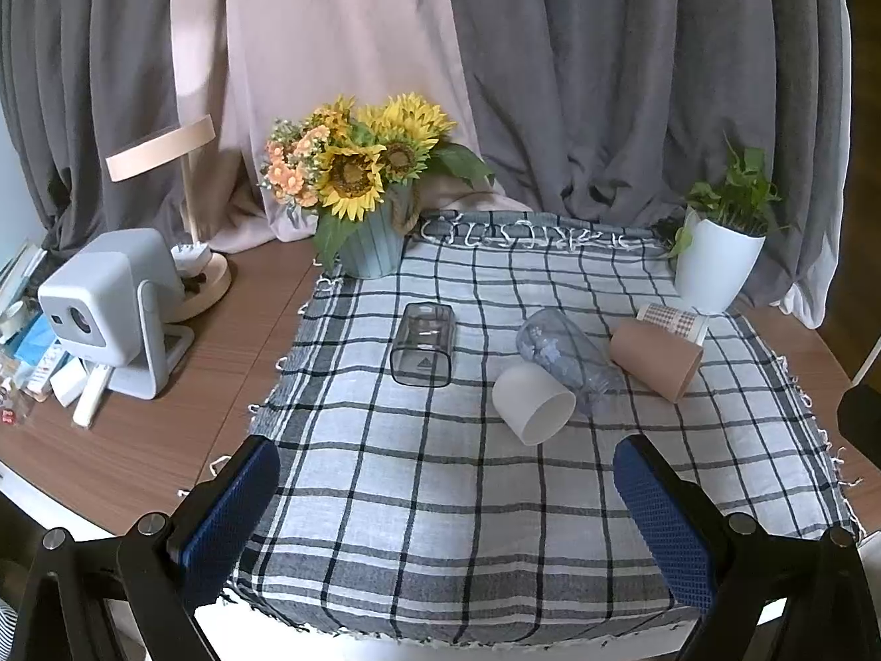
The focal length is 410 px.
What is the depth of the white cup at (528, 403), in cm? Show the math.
Physical span: about 6.3 cm
Edges: (507, 424), (554, 378)
Span in pixels = sqrt((554 - 507)^2 + (424 - 378)^2) = 66 px
Depth = focal length * physical span / span in pixels = 410 * 6.3 / 66 = 39.1 cm
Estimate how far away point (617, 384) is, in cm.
45.7
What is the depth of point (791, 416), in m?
0.390
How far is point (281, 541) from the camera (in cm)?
30.6
